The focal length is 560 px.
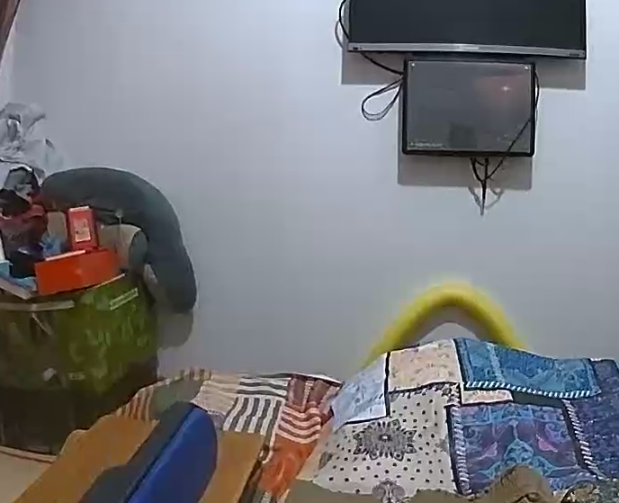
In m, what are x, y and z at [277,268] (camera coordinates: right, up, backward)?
(-0.104, -0.054, -1.796)

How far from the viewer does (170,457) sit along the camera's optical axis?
0.109 metres

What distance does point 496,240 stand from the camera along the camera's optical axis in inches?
64.88

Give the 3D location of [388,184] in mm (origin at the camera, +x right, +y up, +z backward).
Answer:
(240, 208, -1686)

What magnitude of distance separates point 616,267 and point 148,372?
1.596 metres

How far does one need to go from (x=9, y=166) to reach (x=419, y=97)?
4.652 feet

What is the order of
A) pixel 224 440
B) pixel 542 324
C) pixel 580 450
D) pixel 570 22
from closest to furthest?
pixel 580 450 < pixel 224 440 < pixel 570 22 < pixel 542 324

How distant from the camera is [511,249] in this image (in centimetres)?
164.3

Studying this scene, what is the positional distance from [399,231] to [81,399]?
1.113 m

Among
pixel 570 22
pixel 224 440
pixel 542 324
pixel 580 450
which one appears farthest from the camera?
pixel 542 324

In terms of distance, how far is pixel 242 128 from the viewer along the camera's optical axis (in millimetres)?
1746

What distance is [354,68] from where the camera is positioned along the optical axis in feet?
5.413

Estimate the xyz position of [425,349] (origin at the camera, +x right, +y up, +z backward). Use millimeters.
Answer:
(216, -187, -1025)

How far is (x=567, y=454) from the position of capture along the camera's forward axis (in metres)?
0.729

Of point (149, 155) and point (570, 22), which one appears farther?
point (149, 155)

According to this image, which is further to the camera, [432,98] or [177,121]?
[177,121]

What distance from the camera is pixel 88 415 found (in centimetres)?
156.8

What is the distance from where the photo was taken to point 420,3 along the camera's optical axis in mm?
1512

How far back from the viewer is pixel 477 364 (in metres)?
0.938

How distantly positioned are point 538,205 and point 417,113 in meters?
0.474

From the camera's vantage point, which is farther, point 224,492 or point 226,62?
point 226,62

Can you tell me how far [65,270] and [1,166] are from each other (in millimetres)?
610

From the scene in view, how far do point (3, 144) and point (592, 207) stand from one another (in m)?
2.033
